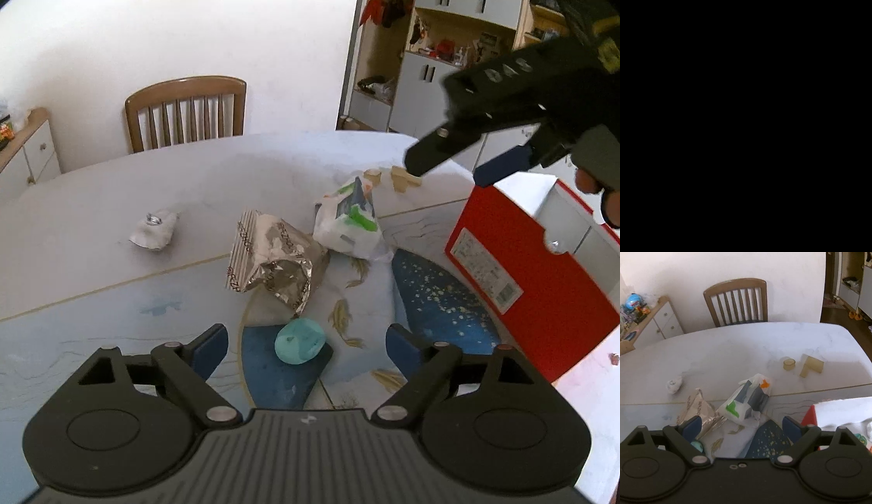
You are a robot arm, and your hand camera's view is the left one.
1. Is it the case that the red box at column 520, row 280 is closer to the camera than the point at column 305, row 137?
Yes.
2. Is it the case that the point at column 214, row 269 is closer to the camera than the crumpled silver foil wrapper at column 271, row 258?
No.
3. Is it the case that the point at column 428, row 204 is closer to the camera than the small crumpled white wrapper at column 153, row 229?
No.
4. Is it the case that the point at column 291, row 407 is closer to the camera than the point at column 253, row 320?
Yes.
5. Is it the case that the point at column 126, row 317 is closer to the camera than the point at column 425, row 322?
Yes.
6. What's the as-the-crow-flies distance from the crumpled silver foil wrapper at column 271, row 258 to the red box at column 520, row 280? Tell me briefly.
Straight line: 23.4 cm.
